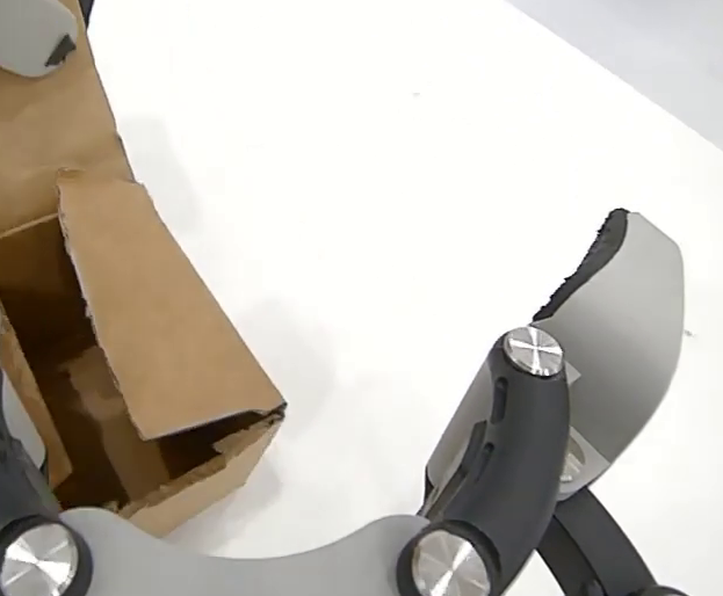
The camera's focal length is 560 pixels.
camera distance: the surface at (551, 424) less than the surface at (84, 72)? yes
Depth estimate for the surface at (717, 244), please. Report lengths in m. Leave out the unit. 0.332
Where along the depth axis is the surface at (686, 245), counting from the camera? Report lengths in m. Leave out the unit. 0.325
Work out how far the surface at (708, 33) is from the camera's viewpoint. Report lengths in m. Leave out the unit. 1.714
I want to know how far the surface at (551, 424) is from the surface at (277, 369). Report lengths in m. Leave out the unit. 0.162
